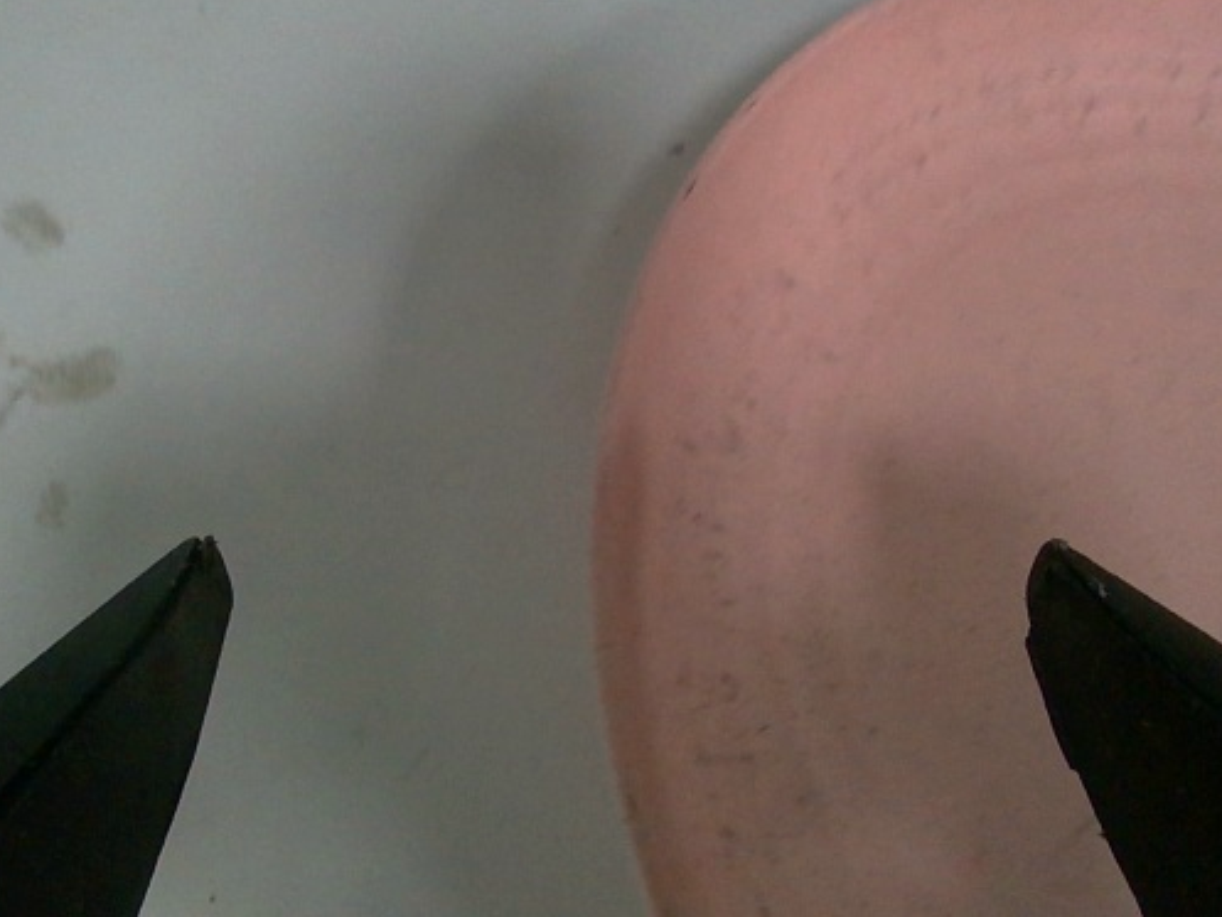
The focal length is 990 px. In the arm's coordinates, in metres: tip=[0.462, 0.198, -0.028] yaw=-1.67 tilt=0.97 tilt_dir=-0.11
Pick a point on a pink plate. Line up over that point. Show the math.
Pink plate: pixel (969, 308)
Spot straight below the gripper: (570, 612)
Error right in the image ≈ 0.071 m
Error up in the image ≈ 0.056 m
Image right, in the arm's axes = (cos(yaw), sin(yaw)) = (cos(-1.67), sin(-1.67)) = (-0.099, -0.995)
Image up, in the arm's axes = (-sin(yaw), cos(yaw)) = (0.995, -0.099)
Move = error right × image right + error up × image up = 0.071 × (-0.099, -0.995) + 0.056 × (0.995, -0.099) = (0.049, -0.076) m
Target = tip + move = (0.462, 0.198) + (0.049, -0.076) = (0.511, 0.122) m
Length of the move = √(0.049² + (-0.076)²) = 0.090 m
Already lined up (within 0.02 m)? 0.090 ≥ 0.02, so no
